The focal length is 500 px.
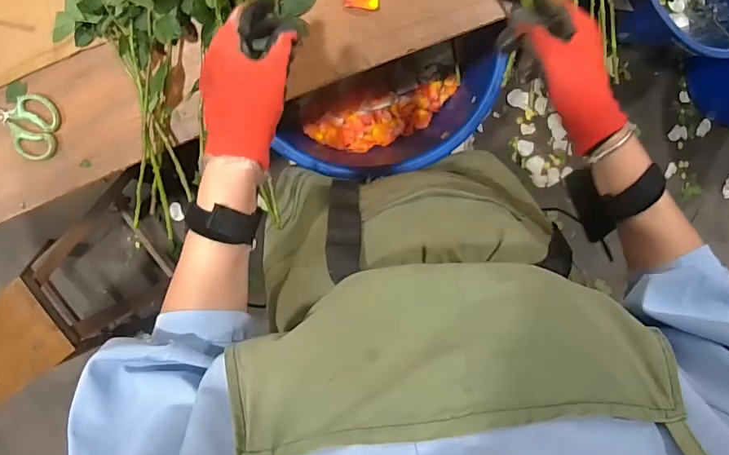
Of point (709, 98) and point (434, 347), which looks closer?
point (434, 347)

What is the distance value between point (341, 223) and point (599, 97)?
0.25m

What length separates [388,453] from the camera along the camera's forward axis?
0.24 meters

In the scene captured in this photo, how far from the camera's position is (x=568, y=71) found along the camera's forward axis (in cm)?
37.6

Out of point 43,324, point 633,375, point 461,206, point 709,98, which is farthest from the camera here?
point 709,98

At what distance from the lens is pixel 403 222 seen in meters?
0.44

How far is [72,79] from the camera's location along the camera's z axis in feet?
1.88

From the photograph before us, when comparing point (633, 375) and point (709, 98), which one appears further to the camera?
point (709, 98)

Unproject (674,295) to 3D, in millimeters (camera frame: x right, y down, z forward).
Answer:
(251, 65, 350)

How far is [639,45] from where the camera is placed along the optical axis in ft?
4.25

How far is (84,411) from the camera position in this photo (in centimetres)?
31.5

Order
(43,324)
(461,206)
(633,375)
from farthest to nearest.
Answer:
(43,324) → (461,206) → (633,375)

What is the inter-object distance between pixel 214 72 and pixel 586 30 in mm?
321

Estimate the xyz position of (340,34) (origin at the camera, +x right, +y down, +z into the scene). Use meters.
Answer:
(-0.029, -0.235, 0.580)

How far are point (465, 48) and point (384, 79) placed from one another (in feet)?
0.57

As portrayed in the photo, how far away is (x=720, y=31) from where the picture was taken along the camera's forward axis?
2.985 feet

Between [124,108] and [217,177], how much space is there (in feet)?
1.00

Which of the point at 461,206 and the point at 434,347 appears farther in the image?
the point at 461,206

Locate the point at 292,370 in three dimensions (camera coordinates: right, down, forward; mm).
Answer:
(-41, 85, 283)

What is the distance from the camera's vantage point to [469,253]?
1.345ft

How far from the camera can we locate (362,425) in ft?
0.85

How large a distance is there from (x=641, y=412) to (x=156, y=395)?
0.32 meters

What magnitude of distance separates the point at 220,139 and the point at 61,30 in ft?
1.15
